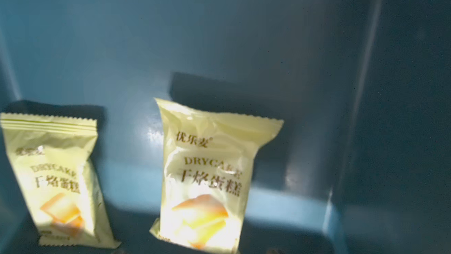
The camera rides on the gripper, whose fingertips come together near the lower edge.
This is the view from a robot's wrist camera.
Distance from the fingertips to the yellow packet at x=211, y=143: 4 cm.
